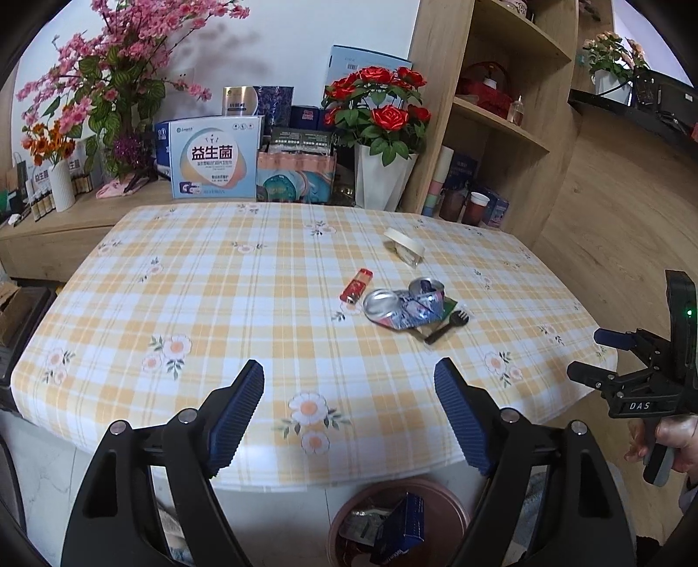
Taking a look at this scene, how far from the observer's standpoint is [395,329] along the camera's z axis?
0.359 m

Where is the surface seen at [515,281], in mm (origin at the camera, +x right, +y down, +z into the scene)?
(394, -19, 541)

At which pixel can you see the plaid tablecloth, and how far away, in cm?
(175, 284), 34.6 cm

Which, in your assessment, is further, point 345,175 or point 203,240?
point 345,175

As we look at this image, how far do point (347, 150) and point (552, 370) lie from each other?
81.7cm

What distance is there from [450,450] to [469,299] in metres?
0.282

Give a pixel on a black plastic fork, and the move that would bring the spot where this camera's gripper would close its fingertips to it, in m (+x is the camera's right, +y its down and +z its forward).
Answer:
(447, 327), offset (0.149, 0.021, 0.246)

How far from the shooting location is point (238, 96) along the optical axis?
0.586m

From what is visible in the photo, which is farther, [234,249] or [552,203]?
[552,203]

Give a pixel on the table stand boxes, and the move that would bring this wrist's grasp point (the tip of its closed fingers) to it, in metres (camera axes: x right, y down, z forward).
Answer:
[214,157], offset (-0.361, -0.394, 0.471)

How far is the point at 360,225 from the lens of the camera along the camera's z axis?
593 mm

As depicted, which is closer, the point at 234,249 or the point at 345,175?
the point at 234,249

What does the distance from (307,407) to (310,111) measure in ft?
2.728

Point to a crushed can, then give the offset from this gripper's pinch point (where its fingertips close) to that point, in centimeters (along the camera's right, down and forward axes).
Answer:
(404, 305), offset (8.0, -1.2, 24.2)

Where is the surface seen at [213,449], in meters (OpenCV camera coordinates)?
(-0.039, 0.047, 0.061)

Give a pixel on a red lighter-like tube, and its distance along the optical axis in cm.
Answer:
(357, 286), 40.3 cm

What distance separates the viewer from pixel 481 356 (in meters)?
0.344

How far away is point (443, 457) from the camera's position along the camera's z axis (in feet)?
0.777

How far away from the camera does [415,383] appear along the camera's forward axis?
0.969ft

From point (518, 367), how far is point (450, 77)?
655 millimetres

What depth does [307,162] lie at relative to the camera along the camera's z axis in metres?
0.591

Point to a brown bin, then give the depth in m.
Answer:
[454,506], 0.347 m

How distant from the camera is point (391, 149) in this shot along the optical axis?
1.770 feet
